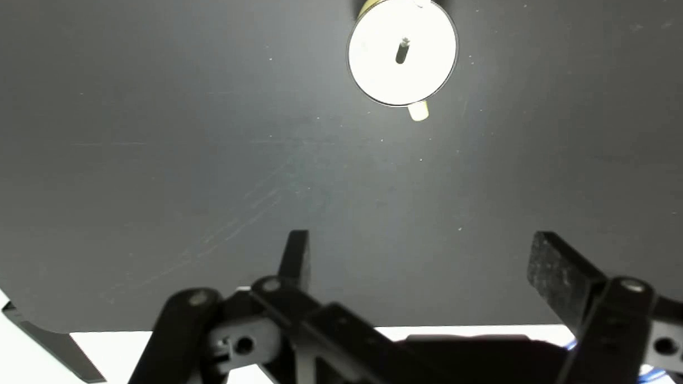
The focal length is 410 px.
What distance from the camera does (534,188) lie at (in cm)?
53.1

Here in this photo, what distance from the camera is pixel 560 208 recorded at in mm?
547

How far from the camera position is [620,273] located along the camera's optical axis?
2.001ft

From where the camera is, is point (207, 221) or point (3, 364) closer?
point (207, 221)

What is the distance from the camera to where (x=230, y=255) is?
644 millimetres

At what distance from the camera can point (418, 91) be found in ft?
1.231

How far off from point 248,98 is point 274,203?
0.155 m

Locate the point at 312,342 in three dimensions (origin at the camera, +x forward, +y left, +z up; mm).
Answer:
(89, 6, -33)

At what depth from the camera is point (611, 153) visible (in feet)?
1.620

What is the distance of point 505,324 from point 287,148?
481 mm

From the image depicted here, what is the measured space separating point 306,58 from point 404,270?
0.353m

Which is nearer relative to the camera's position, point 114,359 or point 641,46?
point 641,46

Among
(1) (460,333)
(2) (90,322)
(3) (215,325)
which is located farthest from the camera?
(2) (90,322)

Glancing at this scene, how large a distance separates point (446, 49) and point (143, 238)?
0.524 metres

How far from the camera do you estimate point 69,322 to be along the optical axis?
0.775 meters

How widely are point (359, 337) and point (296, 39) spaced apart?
1.342 feet

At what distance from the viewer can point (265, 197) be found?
1.878 feet

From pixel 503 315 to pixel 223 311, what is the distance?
0.672 m

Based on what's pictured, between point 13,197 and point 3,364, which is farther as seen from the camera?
point 3,364

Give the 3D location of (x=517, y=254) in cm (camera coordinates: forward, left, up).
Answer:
(60.1, -26.0, -9.2)

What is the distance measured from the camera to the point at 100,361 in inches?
34.01

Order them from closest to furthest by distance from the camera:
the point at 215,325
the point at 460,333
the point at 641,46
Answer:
the point at 215,325
the point at 641,46
the point at 460,333

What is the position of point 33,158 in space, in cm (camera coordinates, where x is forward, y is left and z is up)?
(56.1, 41.6, 4.5)
